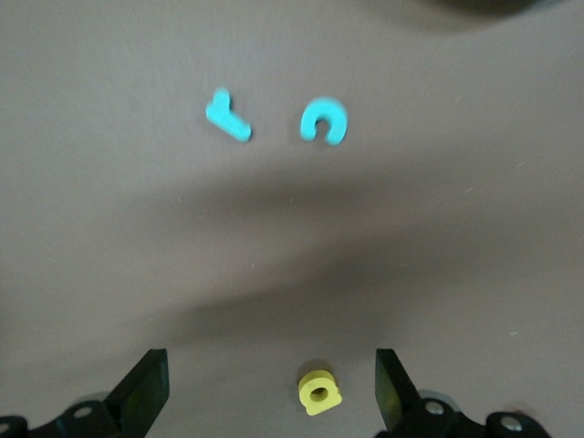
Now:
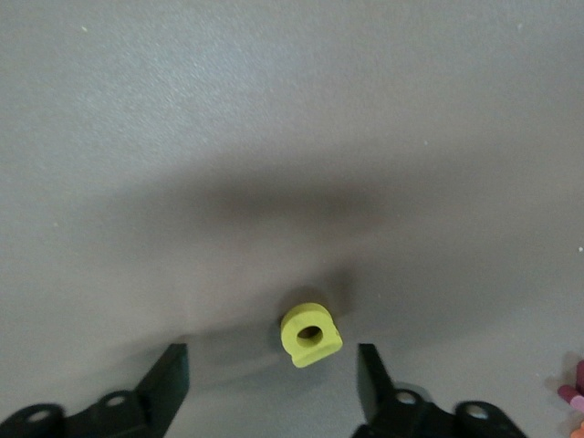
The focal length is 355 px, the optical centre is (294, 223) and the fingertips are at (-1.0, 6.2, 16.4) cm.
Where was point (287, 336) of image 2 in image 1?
[303, 393]
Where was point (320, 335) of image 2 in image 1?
[326, 392]
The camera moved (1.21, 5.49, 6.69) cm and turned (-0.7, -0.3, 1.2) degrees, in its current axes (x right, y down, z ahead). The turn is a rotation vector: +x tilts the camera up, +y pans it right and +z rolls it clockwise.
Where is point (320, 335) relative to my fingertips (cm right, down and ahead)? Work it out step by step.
Match in image 1: (326, 392)
Lens distortion: small
Without the rotation = (326, 392) rotated by (0.7, 0.3, -1.2) degrees = (331, 386)
Parallax in y = 386 - 335 = 51 px
Pixels from centre = 386 - 223 = 163 px
Depth = (focal length * move down - pixels from centre * move ahead) / parallax = (355 * 5.49 - 163 * 6.69) / 51 = (1948.95 - 1090.47) / 51 = 858.48 / 51 = 16.8 cm
Right of the camera = (x - centre x) * depth / focal length = (320 - 294) * 16.8 / 355 = 1.2 cm
Down from the camera = (y - centre y) * depth / focal length = (335 - 223) * 16.8 / 355 = 5.3 cm
Offset = (right, down, depth) - fingertips = (1.2, 5.3, 16.8) - (-1.0, 6.2, 16.4) = (2.2, -0.9, 0.4) cm
If I closed now, would that point be between the fingertips? maybe
